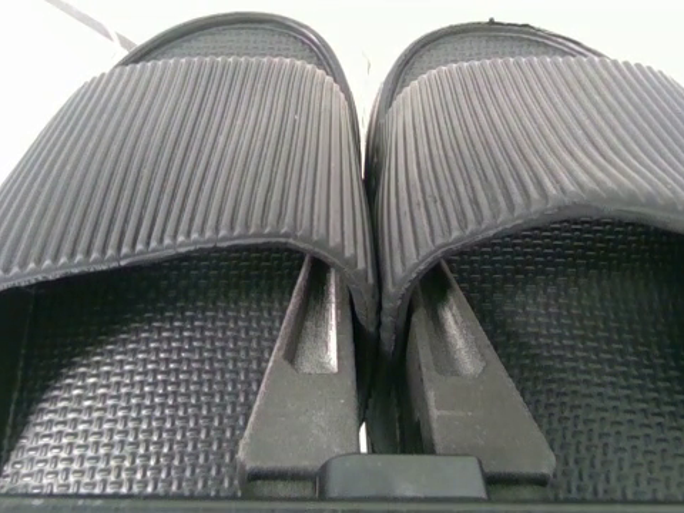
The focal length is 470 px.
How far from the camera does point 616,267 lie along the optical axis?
11.1 cm

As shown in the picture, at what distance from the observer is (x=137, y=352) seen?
102 mm

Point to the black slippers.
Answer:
[211, 157]

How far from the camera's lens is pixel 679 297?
0.107 meters

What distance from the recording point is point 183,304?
0.111 meters

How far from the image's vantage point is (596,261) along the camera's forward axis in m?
0.112

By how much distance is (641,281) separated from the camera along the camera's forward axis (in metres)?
0.109

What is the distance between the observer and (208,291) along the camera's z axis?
0.110 m

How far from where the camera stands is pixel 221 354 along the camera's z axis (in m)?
0.101

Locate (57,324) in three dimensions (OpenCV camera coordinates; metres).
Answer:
(-0.061, 0.015, 0.099)
